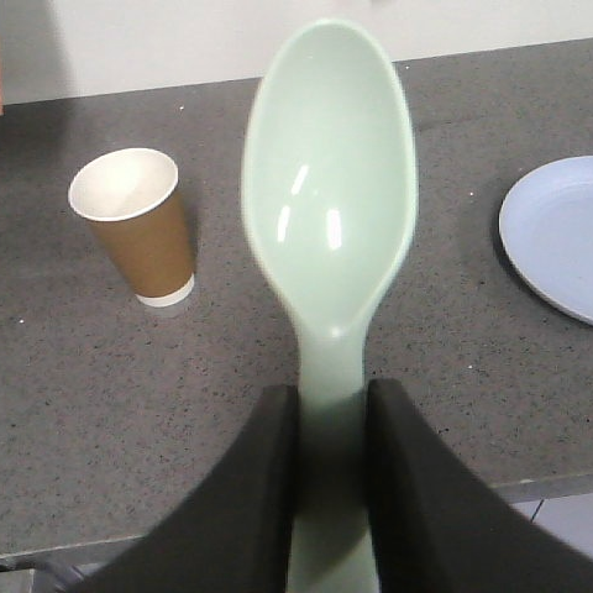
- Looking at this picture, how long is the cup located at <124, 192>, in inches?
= 5.6
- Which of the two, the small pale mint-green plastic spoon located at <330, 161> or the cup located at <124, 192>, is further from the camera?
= cup
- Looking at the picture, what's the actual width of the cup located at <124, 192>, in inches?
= 2.9
